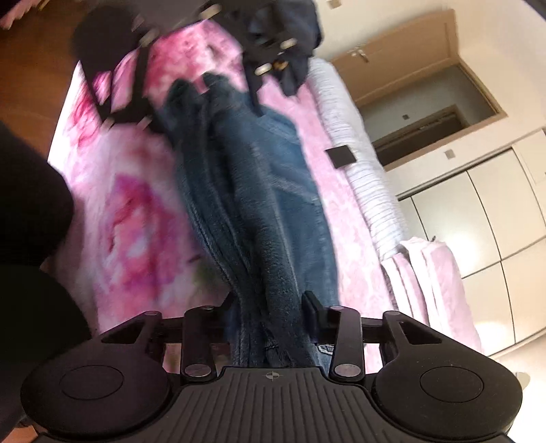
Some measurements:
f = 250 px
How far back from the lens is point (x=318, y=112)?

0.898 m.

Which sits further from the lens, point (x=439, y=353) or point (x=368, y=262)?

Point (x=368, y=262).

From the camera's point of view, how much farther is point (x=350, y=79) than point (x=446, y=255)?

1.054 m.

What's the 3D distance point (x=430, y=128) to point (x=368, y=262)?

2.373 m.

